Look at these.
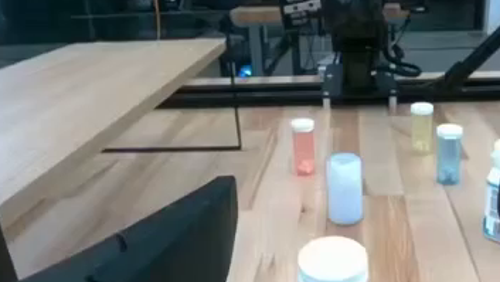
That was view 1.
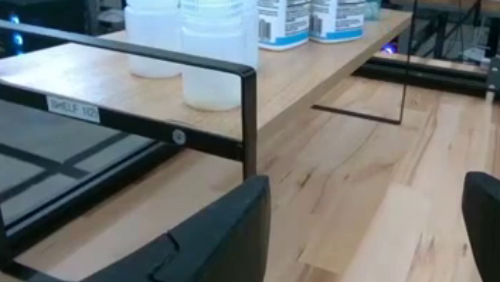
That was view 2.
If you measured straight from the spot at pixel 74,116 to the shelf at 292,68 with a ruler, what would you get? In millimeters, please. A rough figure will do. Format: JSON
{"estimate_mm": 138}
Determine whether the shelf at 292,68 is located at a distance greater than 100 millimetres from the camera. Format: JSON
{"estimate": true}
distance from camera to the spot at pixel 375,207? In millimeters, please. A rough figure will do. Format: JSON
{"estimate_mm": 417}
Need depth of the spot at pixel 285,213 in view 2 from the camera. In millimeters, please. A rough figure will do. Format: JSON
{"estimate_mm": 412}
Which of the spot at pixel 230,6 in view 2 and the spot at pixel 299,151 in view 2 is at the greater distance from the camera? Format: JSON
{"estimate": "spot at pixel 299,151 in view 2"}
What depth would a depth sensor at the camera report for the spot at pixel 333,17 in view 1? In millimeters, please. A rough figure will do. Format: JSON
{"estimate_mm": 534}
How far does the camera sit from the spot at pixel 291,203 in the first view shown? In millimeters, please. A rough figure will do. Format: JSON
{"estimate_mm": 477}
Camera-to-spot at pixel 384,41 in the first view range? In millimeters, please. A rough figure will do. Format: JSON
{"estimate_mm": 687}
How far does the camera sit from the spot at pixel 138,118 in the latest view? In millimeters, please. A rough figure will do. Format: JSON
{"estimate_mm": 238}
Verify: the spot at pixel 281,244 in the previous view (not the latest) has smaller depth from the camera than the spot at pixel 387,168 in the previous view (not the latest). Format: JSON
{"estimate": true}
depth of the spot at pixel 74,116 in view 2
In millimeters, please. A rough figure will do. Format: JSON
{"estimate_mm": 259}
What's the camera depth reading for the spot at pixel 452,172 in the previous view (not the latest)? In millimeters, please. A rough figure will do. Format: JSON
{"estimate_mm": 464}
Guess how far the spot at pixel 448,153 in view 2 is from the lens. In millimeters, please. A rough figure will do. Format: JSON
{"estimate_mm": 511}
